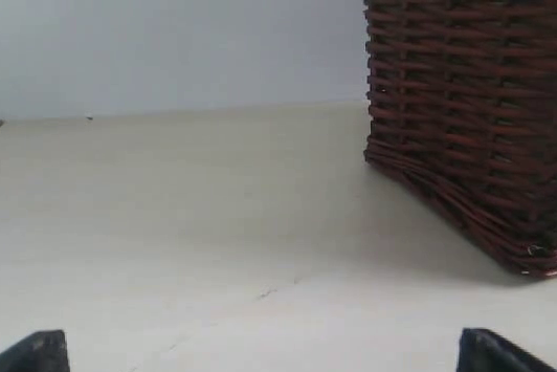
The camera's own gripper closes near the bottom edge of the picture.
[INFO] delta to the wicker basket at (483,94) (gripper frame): right by 166 millimetres; up by 29 millimetres; forward by 298 millimetres
